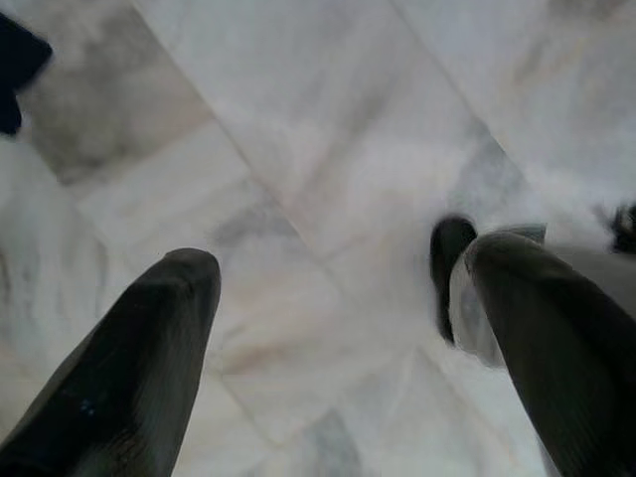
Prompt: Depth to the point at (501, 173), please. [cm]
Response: 59.1 centimeters

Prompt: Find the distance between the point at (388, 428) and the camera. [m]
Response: 0.652 meters

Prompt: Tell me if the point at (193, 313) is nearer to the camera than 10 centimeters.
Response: yep

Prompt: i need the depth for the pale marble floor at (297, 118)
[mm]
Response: 626 millimeters

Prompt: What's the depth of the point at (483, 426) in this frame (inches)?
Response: 24.6 inches

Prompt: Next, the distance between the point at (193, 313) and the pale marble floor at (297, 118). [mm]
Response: 582 millimeters

